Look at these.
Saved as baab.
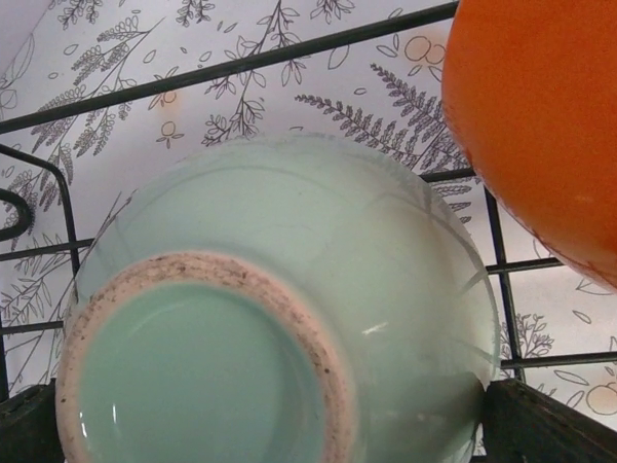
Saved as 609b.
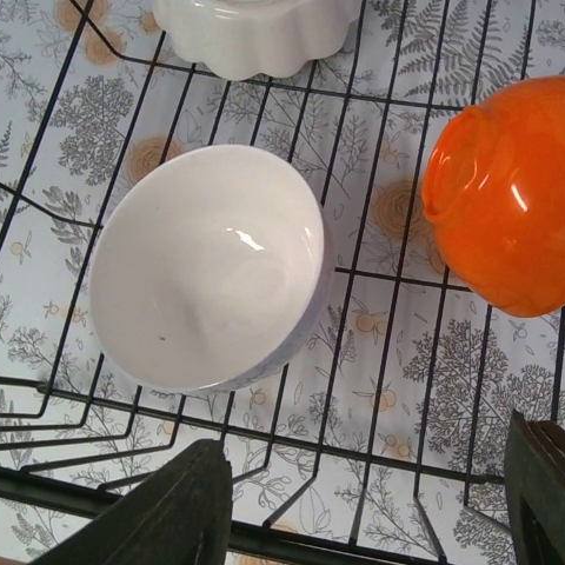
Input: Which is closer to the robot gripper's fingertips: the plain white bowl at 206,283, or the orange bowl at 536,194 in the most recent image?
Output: The orange bowl.
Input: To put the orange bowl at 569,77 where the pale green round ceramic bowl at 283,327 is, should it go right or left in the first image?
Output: Left.
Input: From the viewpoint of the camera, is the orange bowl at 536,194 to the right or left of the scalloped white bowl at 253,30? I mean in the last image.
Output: Right.
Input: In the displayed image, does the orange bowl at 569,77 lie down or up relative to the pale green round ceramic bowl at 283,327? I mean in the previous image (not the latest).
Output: Up.
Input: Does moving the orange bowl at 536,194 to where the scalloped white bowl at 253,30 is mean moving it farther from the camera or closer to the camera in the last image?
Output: Farther.
